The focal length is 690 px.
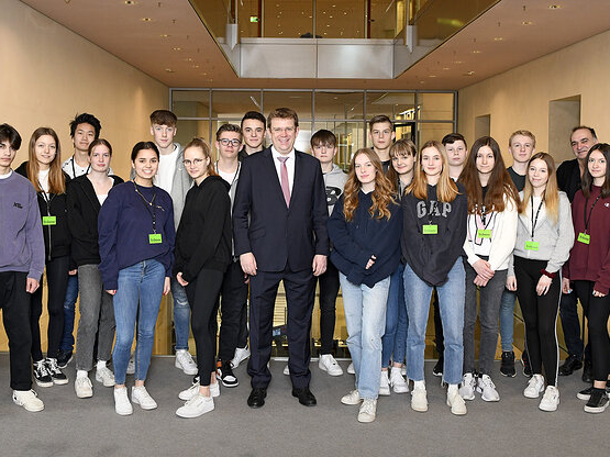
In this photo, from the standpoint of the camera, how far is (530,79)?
13313 millimetres

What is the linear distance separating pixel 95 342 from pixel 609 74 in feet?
28.2

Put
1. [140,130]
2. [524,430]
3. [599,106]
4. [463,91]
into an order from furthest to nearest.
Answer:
1. [463,91]
2. [140,130]
3. [599,106]
4. [524,430]

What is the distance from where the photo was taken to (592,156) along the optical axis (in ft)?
14.1

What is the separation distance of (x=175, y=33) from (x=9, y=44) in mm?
3162

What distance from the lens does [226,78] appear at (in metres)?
16.6

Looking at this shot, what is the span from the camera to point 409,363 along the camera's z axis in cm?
428

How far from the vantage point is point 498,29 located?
10.2 meters

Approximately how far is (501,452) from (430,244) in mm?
1219

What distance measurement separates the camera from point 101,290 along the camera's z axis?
180 inches

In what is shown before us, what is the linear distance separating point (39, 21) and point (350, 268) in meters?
7.16

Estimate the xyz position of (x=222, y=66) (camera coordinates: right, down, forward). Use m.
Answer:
(-1.75, -3.44, 14.72)

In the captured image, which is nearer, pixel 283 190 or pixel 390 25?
pixel 283 190

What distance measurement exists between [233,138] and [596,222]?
2401mm

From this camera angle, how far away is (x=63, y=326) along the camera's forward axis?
472cm

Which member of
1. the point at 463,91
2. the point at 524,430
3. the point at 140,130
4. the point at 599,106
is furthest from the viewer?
the point at 463,91

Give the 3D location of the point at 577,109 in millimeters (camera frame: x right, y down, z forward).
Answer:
(4831, -2113, 12239)

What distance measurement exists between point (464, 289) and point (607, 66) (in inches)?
295

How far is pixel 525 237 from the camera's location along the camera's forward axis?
14.3 feet

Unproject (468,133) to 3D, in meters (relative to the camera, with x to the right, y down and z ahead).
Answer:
(4.21, -2.44, 17.75)

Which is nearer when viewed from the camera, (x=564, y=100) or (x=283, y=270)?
(x=283, y=270)

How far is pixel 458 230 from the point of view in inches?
162

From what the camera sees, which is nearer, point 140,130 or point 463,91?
point 140,130
